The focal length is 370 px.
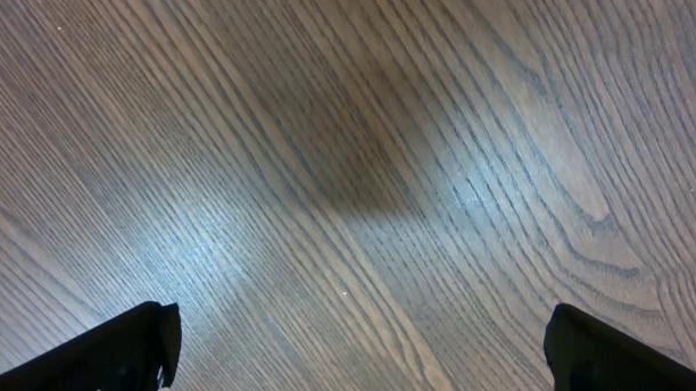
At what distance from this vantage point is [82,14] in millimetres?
185

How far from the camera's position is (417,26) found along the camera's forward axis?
17.9cm

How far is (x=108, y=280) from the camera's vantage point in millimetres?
224

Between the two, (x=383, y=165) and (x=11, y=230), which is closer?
(x=383, y=165)

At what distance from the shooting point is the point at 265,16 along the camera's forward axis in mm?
181

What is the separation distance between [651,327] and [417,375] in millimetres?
139

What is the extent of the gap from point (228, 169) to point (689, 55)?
237mm

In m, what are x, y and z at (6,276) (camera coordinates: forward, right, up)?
(0.228, -0.212, -0.050)

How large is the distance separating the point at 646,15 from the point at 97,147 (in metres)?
0.287

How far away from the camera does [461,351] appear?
0.735 feet

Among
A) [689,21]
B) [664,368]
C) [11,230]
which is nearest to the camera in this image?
[664,368]

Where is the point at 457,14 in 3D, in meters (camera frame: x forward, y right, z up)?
(0.176, 0.053, 0.087)

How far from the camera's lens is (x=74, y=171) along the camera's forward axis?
8.14 inches

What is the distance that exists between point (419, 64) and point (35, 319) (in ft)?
0.924

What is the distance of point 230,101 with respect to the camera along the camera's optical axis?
19.2 centimetres

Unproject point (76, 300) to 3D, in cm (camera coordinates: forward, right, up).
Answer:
(22.9, -17.0, -6.6)

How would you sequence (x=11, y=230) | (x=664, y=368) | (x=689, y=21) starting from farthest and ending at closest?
(x=11, y=230), (x=689, y=21), (x=664, y=368)

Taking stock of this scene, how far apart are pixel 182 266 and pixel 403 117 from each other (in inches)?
6.04

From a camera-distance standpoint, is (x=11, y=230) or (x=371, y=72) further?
(x=11, y=230)

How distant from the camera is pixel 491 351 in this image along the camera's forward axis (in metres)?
0.223

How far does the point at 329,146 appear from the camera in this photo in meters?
0.196

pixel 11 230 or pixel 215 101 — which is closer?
pixel 215 101

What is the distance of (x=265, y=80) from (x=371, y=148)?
0.065 meters
